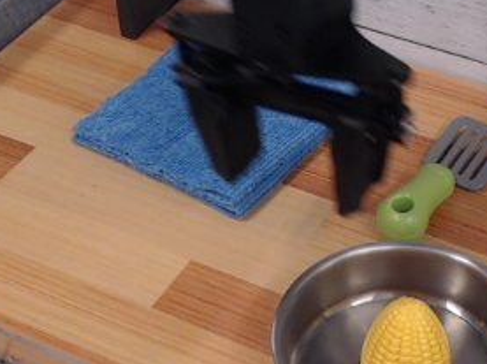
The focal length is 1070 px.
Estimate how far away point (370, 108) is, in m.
0.388
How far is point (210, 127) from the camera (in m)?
0.423
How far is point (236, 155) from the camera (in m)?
0.441
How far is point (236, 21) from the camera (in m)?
0.383
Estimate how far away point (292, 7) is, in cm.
36.8
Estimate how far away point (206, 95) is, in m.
0.412
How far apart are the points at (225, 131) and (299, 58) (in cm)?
6.0
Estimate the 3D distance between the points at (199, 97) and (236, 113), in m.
0.022
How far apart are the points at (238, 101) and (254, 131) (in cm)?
2.2
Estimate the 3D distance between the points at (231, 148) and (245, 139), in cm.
1.1
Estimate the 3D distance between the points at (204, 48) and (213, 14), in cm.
1.3
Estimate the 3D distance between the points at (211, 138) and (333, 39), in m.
0.067
